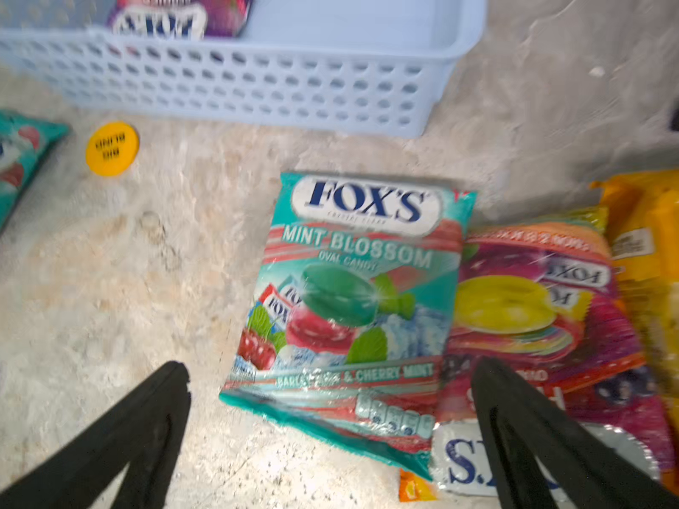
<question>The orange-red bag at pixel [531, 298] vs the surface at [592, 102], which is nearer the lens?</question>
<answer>The orange-red bag at pixel [531, 298]</answer>
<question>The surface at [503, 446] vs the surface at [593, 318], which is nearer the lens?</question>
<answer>The surface at [503, 446]</answer>
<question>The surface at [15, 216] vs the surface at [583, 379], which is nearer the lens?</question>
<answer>The surface at [583, 379]</answer>
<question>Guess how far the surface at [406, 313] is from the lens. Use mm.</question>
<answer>179 mm</answer>
